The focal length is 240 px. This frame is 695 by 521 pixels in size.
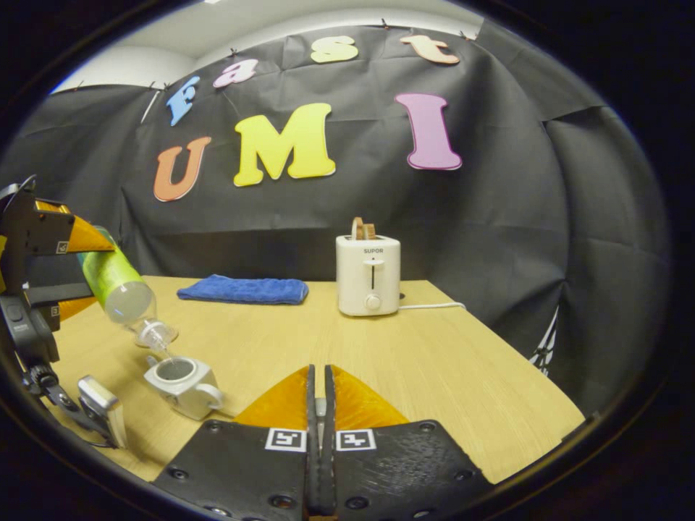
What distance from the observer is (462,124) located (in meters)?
0.499

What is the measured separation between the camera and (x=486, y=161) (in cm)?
51.9

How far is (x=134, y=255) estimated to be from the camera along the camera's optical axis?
0.751m

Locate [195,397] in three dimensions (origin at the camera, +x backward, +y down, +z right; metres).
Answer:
(-0.136, 0.141, -0.133)

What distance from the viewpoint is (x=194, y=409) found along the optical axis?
131mm

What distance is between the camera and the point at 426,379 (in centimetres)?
23.5

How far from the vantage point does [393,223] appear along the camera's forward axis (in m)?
0.633

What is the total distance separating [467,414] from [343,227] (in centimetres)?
58.3

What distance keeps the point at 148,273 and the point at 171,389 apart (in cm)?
100.4

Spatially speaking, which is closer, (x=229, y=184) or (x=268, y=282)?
(x=268, y=282)

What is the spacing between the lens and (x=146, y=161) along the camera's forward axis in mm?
673

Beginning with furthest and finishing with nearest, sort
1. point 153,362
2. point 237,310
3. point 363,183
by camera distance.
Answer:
point 363,183, point 237,310, point 153,362

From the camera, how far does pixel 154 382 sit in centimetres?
12.1

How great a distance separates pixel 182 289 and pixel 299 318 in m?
0.370

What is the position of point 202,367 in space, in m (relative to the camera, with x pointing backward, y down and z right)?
(-0.168, 0.119, -0.138)

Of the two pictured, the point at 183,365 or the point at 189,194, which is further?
the point at 189,194

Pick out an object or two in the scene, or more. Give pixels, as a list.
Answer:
- teapot [181,376]
- tilted bottle [121,289]

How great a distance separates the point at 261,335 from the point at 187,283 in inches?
19.55
